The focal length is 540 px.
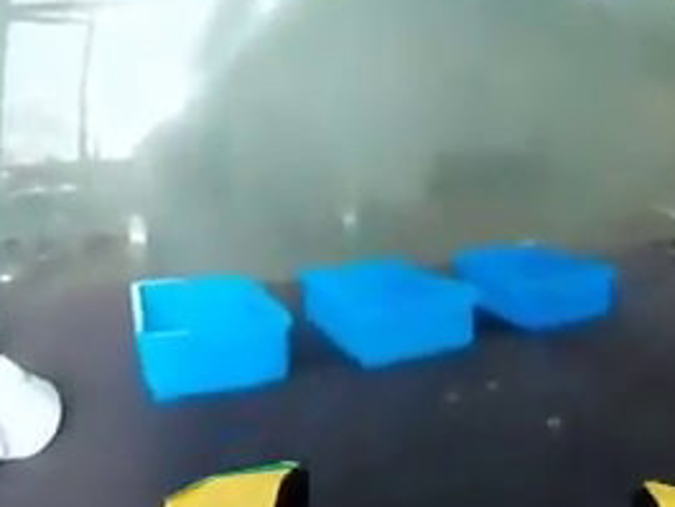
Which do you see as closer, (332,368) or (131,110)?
(332,368)

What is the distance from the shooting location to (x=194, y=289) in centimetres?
51.2

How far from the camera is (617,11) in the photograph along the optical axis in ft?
2.87

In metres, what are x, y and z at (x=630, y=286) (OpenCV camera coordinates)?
(0.384, 0.045, 0.637)

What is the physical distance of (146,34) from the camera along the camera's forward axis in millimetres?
622

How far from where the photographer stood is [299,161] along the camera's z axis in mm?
726

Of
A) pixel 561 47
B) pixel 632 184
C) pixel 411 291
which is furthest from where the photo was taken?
pixel 632 184

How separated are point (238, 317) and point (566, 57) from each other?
724 millimetres

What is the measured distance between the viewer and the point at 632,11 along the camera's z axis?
886mm

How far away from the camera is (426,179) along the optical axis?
798 mm

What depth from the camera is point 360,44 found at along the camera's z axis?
72.2cm

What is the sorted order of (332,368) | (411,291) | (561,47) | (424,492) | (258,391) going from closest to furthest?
1. (424,492)
2. (258,391)
3. (332,368)
4. (411,291)
5. (561,47)

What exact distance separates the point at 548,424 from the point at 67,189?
0.60 m

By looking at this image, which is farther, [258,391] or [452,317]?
[452,317]

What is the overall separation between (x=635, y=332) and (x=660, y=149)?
2.344ft

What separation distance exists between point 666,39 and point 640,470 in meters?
1.04

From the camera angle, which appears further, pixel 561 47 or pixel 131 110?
pixel 561 47

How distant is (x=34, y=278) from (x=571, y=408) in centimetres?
63.9

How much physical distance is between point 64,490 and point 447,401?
25.8cm

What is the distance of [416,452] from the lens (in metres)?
0.30

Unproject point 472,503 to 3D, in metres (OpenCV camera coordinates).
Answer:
(0.062, 0.126, 0.245)

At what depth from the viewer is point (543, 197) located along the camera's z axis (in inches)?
34.90

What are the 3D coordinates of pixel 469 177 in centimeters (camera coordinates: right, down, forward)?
(20.6, -12.1, 82.4)
